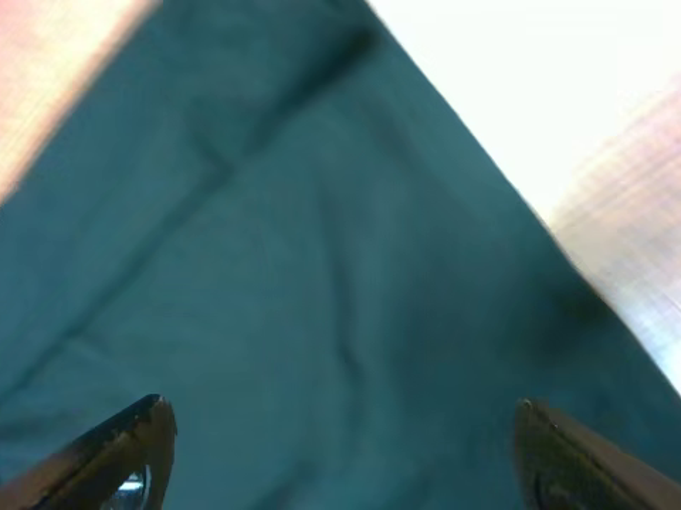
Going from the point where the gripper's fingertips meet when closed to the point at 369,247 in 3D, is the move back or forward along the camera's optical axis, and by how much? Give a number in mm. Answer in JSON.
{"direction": "forward", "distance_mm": 135}

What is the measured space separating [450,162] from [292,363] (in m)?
0.134

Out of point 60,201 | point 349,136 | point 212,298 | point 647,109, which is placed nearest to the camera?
point 647,109

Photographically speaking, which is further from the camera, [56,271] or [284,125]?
[56,271]

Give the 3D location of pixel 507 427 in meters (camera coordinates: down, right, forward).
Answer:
(0.083, 0.080, 0.220)

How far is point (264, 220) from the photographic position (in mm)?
246

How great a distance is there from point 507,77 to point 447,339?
0.402ft

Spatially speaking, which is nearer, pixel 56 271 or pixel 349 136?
pixel 349 136

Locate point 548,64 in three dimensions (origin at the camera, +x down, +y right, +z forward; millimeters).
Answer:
(-81, 88, 193)

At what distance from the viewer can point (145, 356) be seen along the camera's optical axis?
0.284 metres

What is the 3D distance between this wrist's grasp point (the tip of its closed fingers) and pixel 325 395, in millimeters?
159

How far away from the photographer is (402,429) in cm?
23.7

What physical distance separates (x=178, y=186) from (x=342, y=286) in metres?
0.111

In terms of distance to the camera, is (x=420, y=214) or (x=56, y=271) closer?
(x=420, y=214)

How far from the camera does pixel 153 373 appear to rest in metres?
0.283

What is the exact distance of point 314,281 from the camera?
241 mm

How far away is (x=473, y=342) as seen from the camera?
0.720 feet

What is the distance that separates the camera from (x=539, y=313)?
0.682 ft

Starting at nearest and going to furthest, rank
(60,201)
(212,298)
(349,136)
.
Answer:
(349,136)
(212,298)
(60,201)

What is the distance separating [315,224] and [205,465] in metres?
0.166

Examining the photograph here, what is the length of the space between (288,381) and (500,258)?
0.130 metres

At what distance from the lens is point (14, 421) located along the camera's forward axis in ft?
1.063

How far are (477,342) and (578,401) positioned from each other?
0.051 meters

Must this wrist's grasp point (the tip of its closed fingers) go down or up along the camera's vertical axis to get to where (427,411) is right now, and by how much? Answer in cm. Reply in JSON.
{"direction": "down", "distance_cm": 4.4}

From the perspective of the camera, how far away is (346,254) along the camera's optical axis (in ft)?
0.767

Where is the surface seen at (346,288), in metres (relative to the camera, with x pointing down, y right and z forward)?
(0.017, 0.003, 0.236)

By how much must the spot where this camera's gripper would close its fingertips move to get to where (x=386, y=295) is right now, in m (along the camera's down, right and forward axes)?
(-0.014, 0.023, 0.135)
